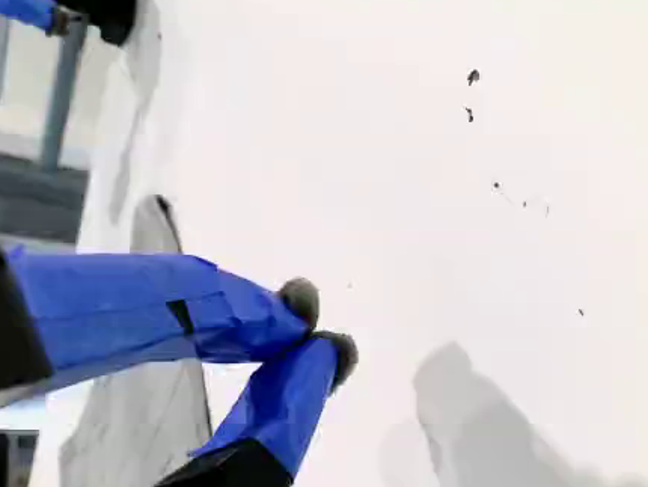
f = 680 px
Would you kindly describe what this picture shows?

A gripper is held above a mostly bare white surface that has a few small dark marks and some grey shadows on it.

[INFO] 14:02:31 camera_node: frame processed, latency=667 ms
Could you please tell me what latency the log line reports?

The log line reports a latency of 667 ms.

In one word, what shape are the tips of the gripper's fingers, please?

Rounded

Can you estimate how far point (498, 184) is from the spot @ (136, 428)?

297mm

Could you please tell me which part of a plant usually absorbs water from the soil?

The roots

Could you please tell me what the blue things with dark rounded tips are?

They appear to be the fingers of a robot gripper, wrapped in blue material.

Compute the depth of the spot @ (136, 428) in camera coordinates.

379mm

